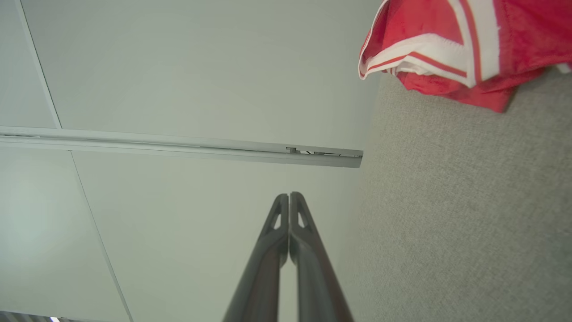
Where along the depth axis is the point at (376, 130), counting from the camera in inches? The z-distance from the camera to the point at (376, 130) is 14.2 inches.
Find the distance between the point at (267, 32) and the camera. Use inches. The depth of the point at (267, 32) is 24.0 inches.
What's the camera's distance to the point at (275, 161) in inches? The point at (275, 161) appears at a camera distance of 30.7 inches.
